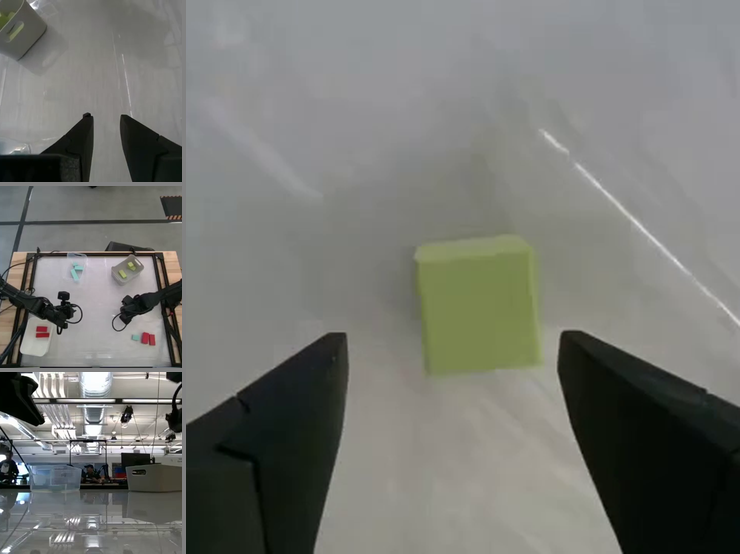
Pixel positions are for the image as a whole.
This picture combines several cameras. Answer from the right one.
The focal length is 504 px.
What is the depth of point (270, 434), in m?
0.064
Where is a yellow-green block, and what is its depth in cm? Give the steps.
Pixel: (477, 302)
Edge pixels: (420, 309), (537, 299)
Size in the image = √((537 − 420)² + (309 − 299)²) = 117 px
Physical size ≈ 2.9 cm
Distance from the camera = focal length × physical size ÷ size in the image = 504 × 2.9 ÷ 117 = 12.5 cm
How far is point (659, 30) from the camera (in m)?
0.142
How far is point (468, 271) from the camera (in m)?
0.126
